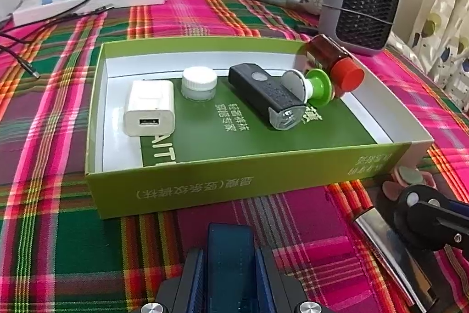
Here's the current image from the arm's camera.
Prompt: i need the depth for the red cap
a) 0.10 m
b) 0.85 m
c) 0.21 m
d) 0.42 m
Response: c)

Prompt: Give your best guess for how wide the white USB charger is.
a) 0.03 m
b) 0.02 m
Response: a)

